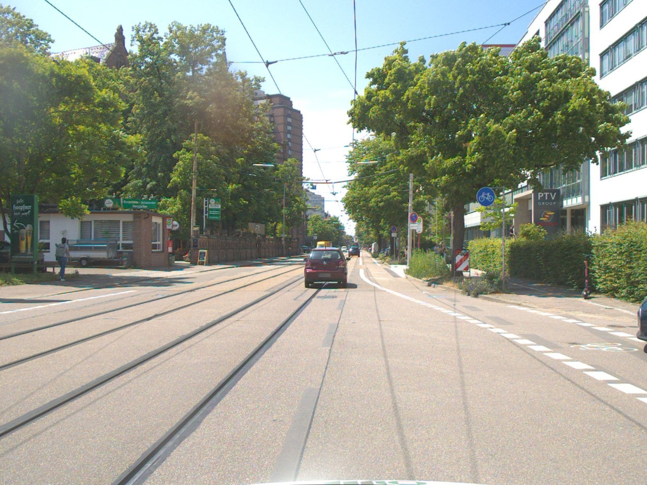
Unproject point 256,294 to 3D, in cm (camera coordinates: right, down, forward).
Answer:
(-223, 167, 2182)

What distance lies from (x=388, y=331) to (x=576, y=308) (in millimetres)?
6660

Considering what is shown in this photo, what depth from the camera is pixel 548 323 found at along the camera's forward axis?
13.1 metres

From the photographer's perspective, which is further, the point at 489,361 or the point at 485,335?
the point at 485,335

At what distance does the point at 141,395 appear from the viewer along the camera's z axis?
22.6 ft

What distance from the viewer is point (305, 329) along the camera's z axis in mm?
12376

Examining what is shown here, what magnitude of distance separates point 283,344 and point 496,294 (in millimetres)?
11788

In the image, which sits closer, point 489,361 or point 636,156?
point 489,361

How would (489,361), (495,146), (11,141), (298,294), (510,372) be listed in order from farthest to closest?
(11,141) > (298,294) > (495,146) > (489,361) > (510,372)

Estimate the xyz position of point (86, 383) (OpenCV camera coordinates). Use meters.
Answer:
(-2.66, 1.51, 7.43)

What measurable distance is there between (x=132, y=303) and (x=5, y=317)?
400 centimetres

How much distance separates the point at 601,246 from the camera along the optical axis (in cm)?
1953

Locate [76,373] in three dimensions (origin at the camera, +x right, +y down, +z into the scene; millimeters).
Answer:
(-3046, 1536, 8141)

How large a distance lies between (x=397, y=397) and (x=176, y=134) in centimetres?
5760

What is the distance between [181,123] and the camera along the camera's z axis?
61.0 metres

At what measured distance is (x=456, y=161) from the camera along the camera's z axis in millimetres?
21532

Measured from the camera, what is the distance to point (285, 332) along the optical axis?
12.3 meters

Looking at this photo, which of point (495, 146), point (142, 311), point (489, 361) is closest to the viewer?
point (489, 361)

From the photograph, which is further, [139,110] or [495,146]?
[139,110]

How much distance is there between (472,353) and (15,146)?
29.5 meters

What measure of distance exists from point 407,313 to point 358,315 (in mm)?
1152

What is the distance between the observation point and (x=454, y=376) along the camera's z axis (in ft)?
25.5

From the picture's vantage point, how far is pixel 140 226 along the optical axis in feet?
135
